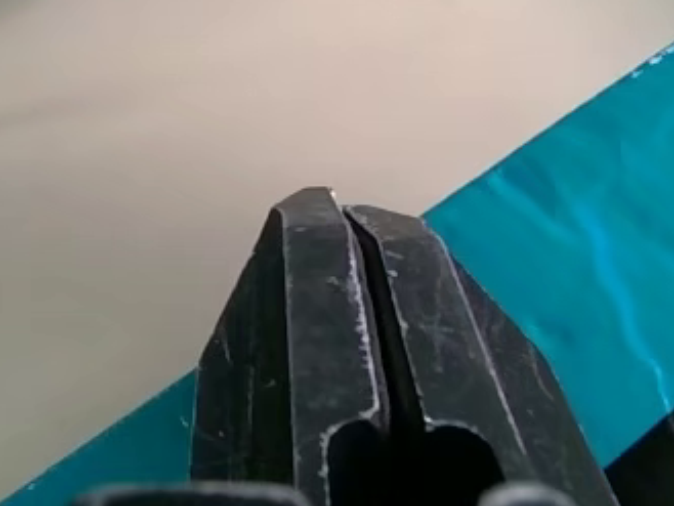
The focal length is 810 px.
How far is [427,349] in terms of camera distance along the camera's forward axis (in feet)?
0.229

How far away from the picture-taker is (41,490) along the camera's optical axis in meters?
0.106

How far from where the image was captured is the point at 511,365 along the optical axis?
71mm

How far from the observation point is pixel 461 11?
0.274 meters

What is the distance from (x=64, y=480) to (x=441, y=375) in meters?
0.063

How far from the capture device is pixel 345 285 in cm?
7.5

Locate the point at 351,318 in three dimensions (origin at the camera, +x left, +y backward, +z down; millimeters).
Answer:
(-1, -71, 6)

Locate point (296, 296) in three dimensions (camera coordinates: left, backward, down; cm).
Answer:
(0.4, -7.3, 0.4)

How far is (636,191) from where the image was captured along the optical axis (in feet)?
0.419

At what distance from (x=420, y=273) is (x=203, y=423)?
2.5cm

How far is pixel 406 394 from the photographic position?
0.067 m

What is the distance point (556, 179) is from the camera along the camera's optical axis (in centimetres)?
13.1

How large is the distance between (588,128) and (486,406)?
0.085 m

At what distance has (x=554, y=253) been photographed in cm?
12.2

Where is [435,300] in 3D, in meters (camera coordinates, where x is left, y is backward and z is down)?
(-0.009, -0.076, 0.004)

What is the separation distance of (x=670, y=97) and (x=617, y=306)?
4.5 centimetres

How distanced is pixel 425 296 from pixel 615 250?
0.186 feet
